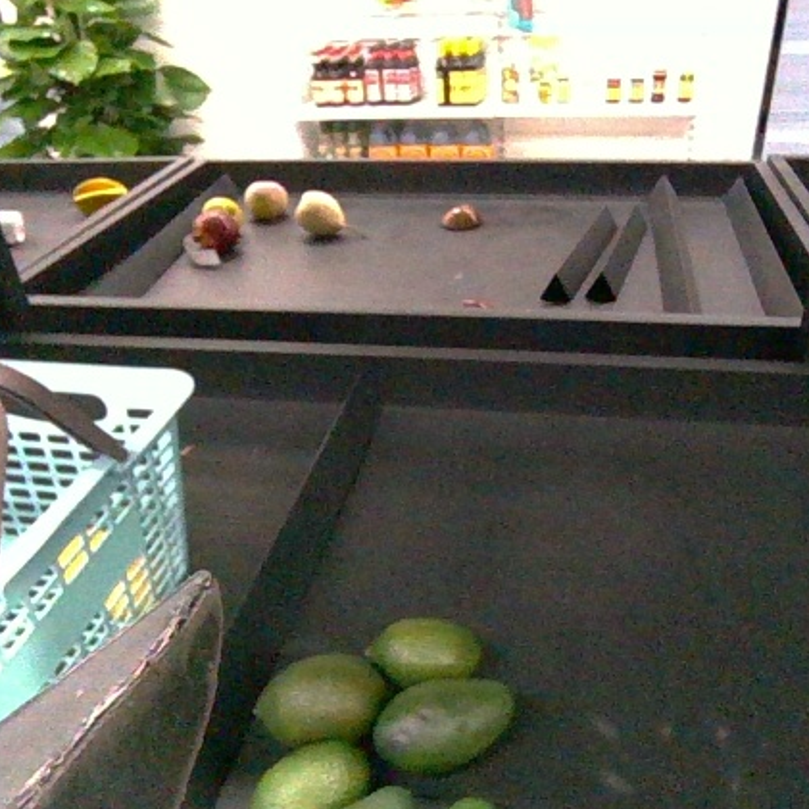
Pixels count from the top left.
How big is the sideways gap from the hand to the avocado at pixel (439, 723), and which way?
left 3.1 cm
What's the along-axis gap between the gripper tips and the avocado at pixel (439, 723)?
27.1 cm
